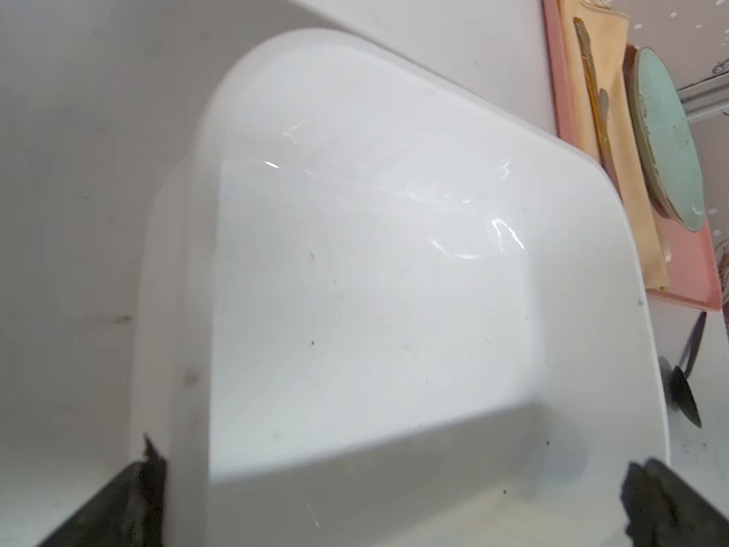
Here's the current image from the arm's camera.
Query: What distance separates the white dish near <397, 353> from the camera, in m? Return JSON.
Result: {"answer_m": 0.204}
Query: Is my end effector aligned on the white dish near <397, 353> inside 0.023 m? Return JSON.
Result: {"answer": false}
